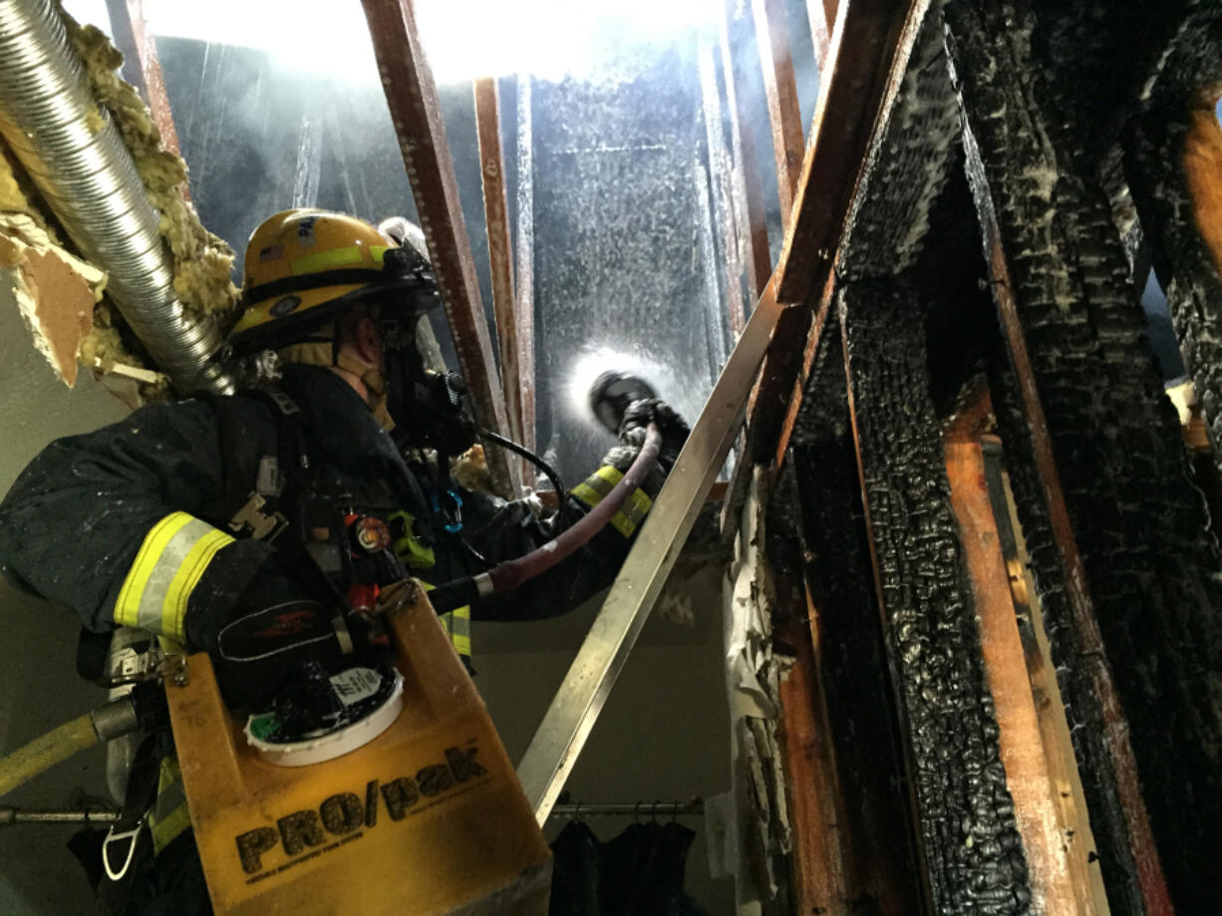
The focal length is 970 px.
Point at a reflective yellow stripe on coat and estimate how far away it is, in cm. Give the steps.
Position in the image: (167, 573)
Edges: (136, 625), (198, 519)
Size in the image = sqrt((198 - 136)**2 + (625 - 519)**2) = 123 px
Real size ~ 15.5 cm
Depth = focal length * real size / size in the image = 970 * 15.5 / 123 = 122.2 cm
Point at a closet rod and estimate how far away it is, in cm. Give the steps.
Position in the image: (631, 808)
Edges: (551, 810), (703, 807)
Size in the image = sqrt((703 - 551)**2 + (810 - 807)**2) = 152 px
Real size ~ 32.5 cm
Depth = focal length * real size / size in the image = 970 * 32.5 / 152 = 207.4 cm
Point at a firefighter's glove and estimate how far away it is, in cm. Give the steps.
Position in the image: (273, 640)
Edges: (222, 695), (312, 597)
Size in the image = sqrt((312 - 222)**2 + (695 - 597)**2) = 133 px
Real size ~ 15.8 cm
Depth = focal length * real size / size in the image = 970 * 15.8 / 133 = 115.2 cm
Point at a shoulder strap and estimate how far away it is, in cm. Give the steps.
Position in the image: (273, 463)
Edges: (252, 389), (273, 510)
Size in the image = sqrt((273 - 252)**2 + (510 - 389)**2) = 123 px
Real size ~ 18.9 cm
Depth = focal length * real size / size in the image = 970 * 18.9 / 123 = 149.0 cm
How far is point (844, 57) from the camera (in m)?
1.068
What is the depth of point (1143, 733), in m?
0.755
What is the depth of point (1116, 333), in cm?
81.5
